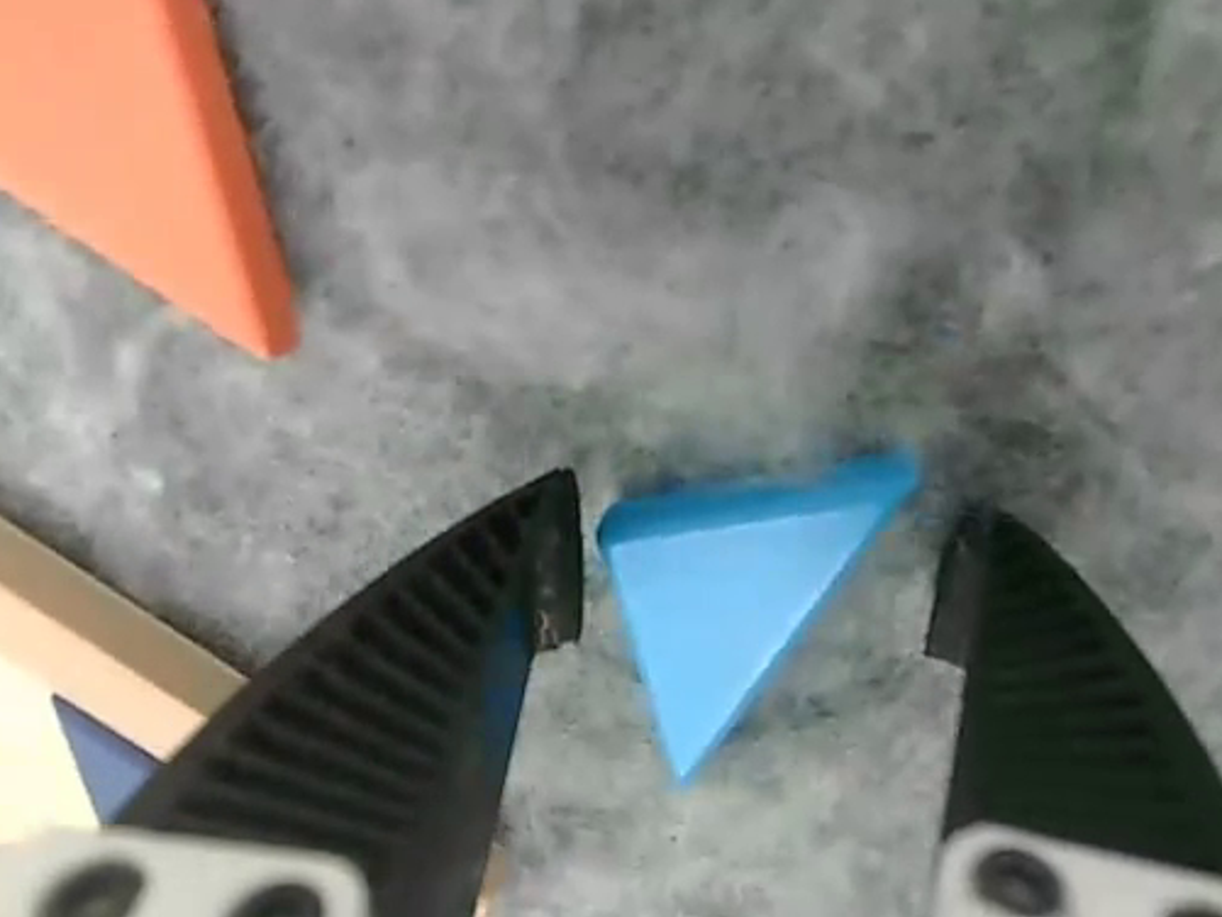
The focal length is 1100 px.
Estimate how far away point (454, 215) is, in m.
0.11
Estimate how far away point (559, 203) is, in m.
0.11
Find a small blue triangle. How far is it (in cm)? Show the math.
Position in the image: (725, 574)
Edges: (638, 499), (807, 627)
Size in the image = √((807 - 638)² + (627 - 499)²) = 212 px
Physical size ≈ 2.2 cm
Distance from the camera = focal length · physical size / size in the image = 1100 · 2.2 / 212 = 11.4 cm
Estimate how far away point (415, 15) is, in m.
0.11
